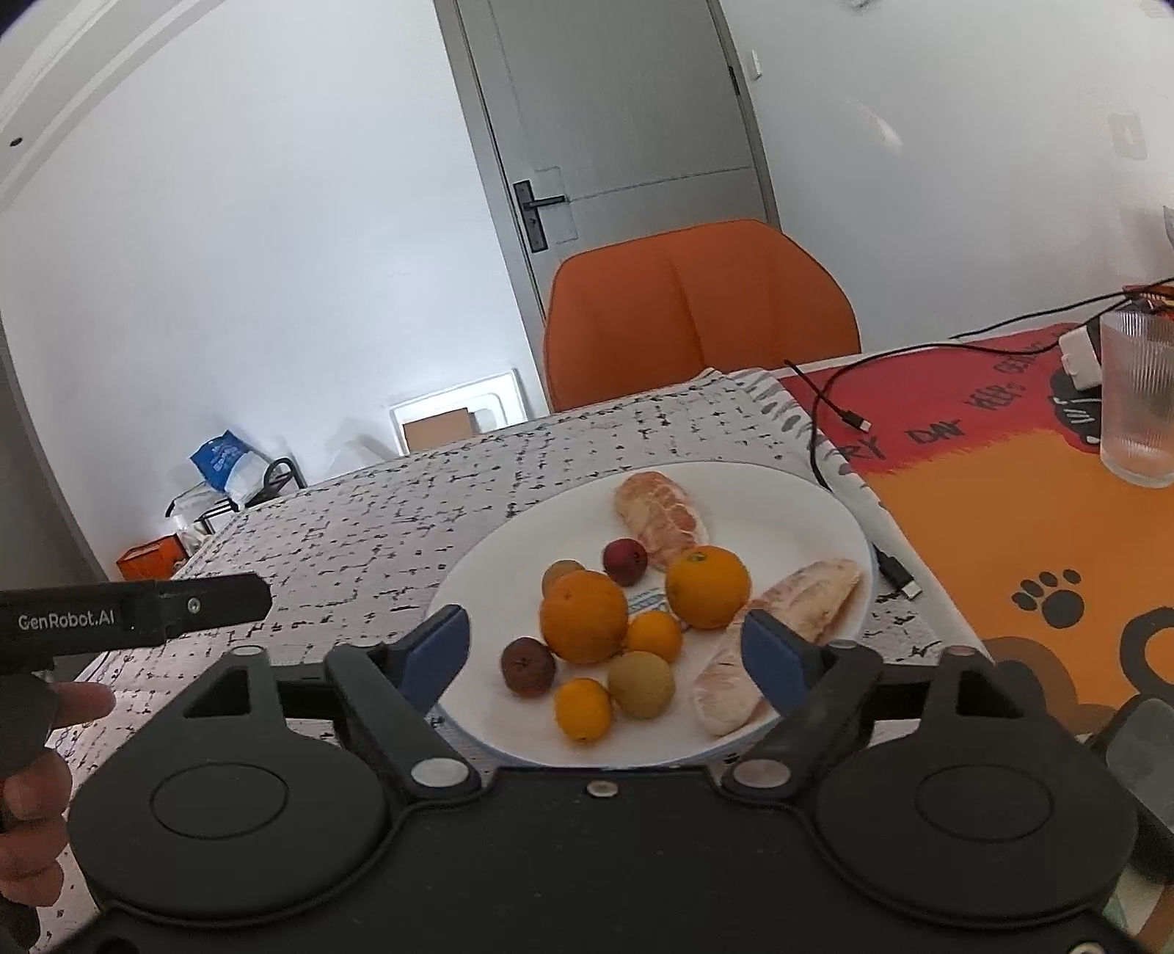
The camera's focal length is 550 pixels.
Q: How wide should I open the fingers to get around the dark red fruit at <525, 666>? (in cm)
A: Just about 2.4 centimeters.
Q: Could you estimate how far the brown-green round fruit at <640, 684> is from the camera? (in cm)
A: Approximately 19.9 centimeters.
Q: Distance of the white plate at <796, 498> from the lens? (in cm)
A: Close to 26.7 centimeters.
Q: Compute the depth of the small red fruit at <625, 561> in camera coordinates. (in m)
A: 0.283 meters or so.
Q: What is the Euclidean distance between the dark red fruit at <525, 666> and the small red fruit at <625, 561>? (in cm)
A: Best guess: 8.3 centimeters.
